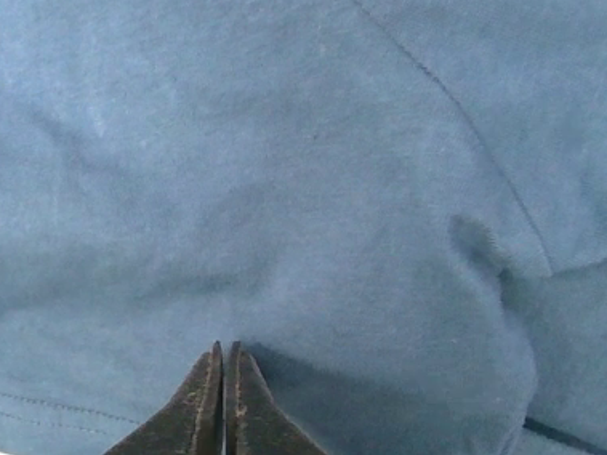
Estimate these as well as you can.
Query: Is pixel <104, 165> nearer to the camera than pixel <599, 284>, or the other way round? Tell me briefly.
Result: Pixel <599, 284> is in front.
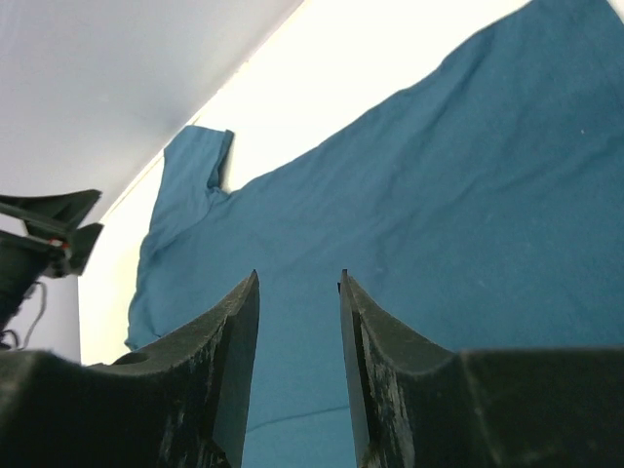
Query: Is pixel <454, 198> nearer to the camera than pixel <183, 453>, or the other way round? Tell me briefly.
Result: Pixel <183, 453> is in front.
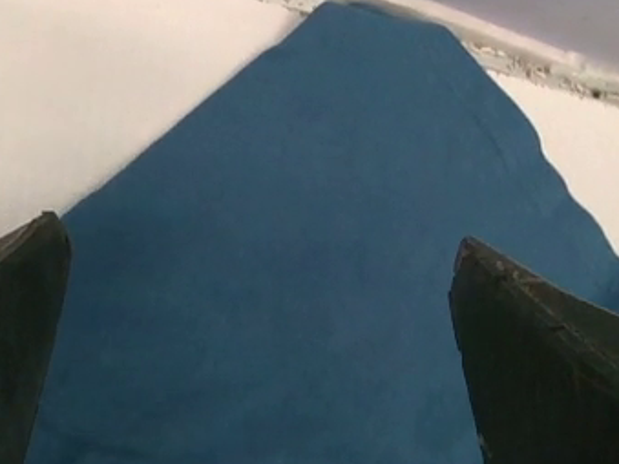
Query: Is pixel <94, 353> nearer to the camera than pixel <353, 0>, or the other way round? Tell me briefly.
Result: Pixel <94, 353> is in front.
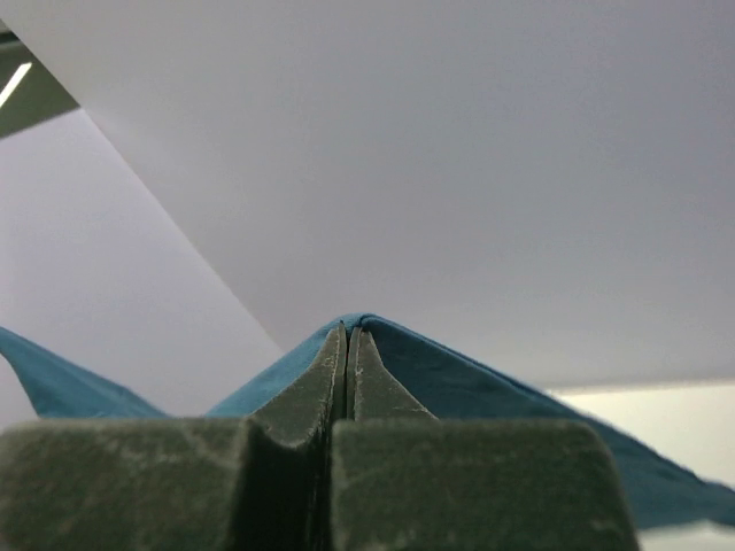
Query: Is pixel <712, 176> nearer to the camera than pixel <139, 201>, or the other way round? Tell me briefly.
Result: Pixel <712, 176> is in front.
